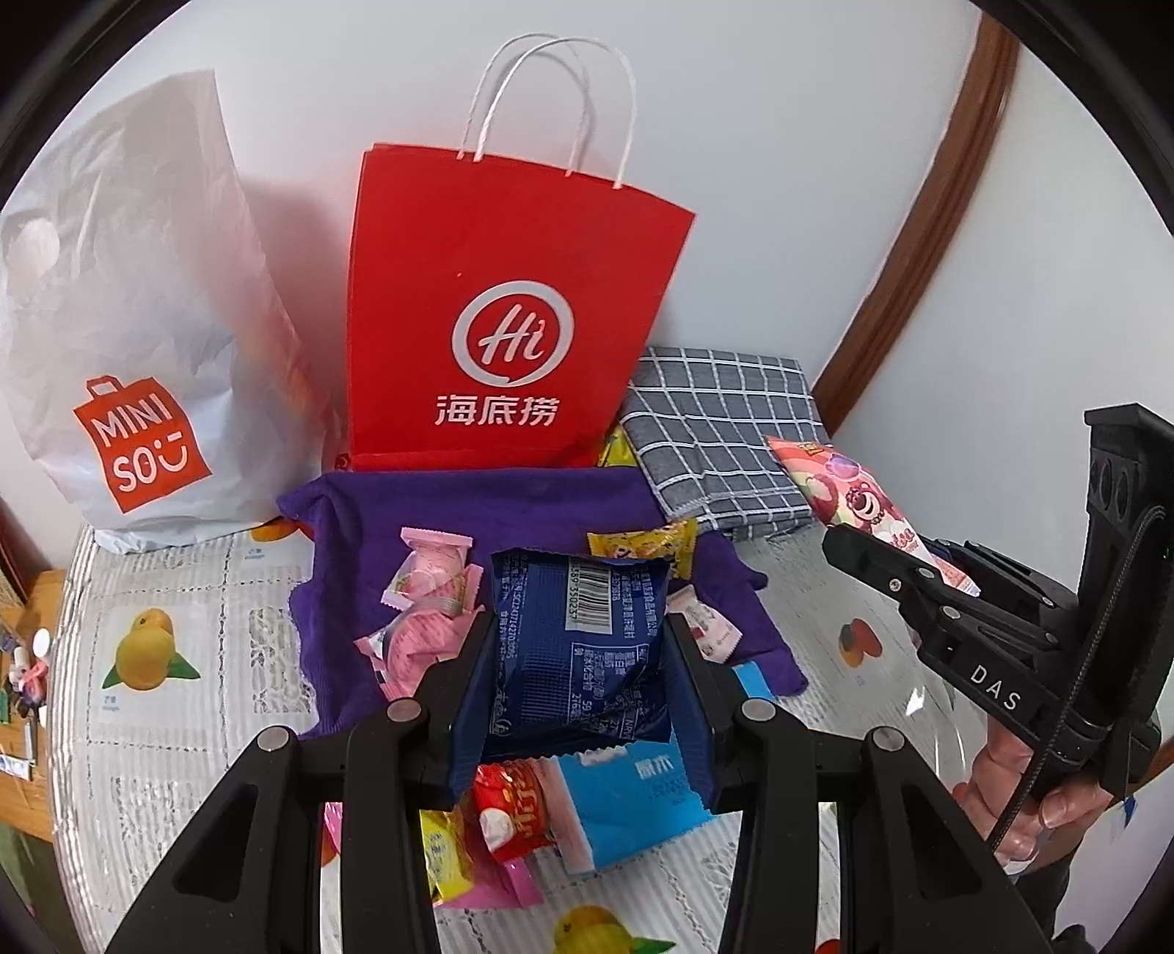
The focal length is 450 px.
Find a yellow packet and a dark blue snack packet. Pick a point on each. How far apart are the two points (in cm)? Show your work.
Yellow packet: pixel (646, 543), depth ≈ 34.3 cm
Dark blue snack packet: pixel (579, 646), depth ≈ 10.9 cm
Gap across the image ≈ 5.3 cm
Depth gap = 34.3 − 10.9 = 23.4 cm
Distance = √(gap across the image² + depth gap²) = √(5.3² + 23.4²) = 24.0 cm
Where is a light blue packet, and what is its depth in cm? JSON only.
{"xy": [630, 800], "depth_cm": 19.2}
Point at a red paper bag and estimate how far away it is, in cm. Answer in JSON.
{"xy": [507, 315], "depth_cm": 27.4}
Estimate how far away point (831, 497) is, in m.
0.168
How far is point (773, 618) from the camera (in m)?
0.387
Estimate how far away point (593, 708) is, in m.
0.101
